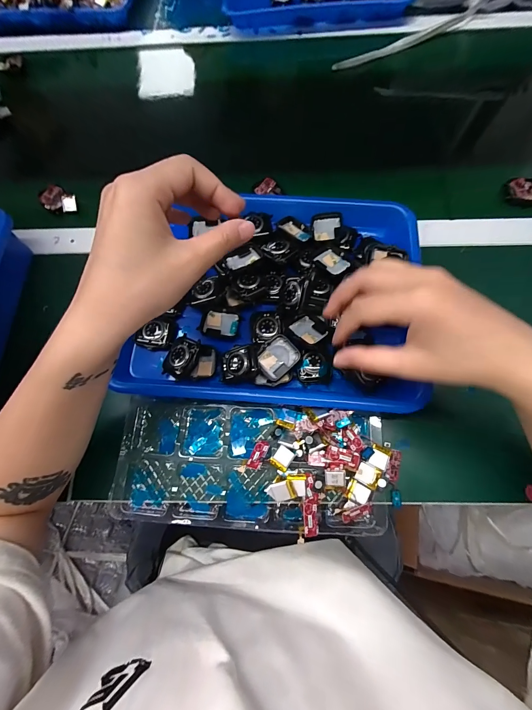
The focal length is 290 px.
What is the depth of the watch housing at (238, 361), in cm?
29.9
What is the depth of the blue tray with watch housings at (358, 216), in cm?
33.1
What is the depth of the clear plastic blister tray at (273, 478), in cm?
28.8
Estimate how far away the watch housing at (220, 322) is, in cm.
32.1
